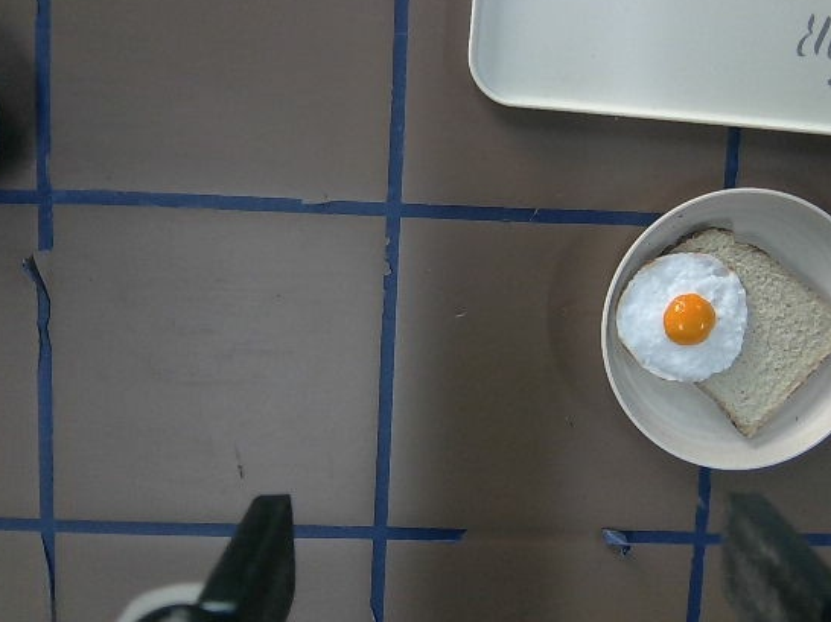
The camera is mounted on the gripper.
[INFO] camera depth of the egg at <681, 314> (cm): 48.2
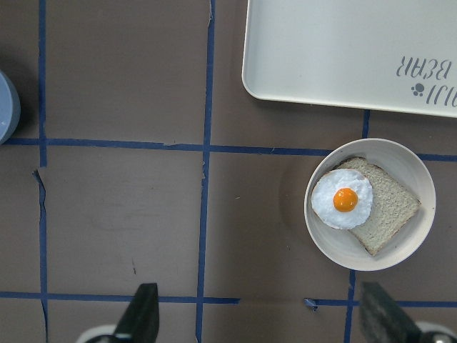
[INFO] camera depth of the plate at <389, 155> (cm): 49.7
